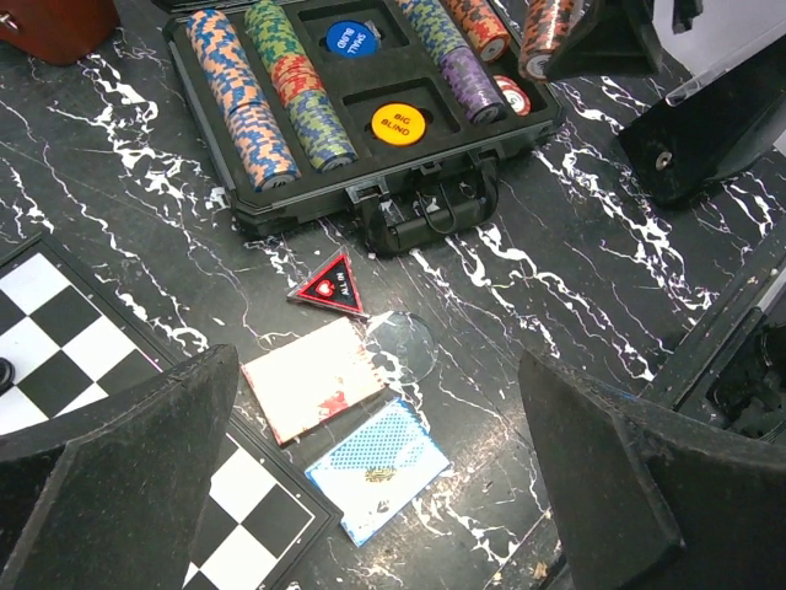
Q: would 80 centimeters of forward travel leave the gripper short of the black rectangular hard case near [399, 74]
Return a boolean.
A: False
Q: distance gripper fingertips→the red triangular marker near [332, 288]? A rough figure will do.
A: 10 inches
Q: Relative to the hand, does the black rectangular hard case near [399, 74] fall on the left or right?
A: Right
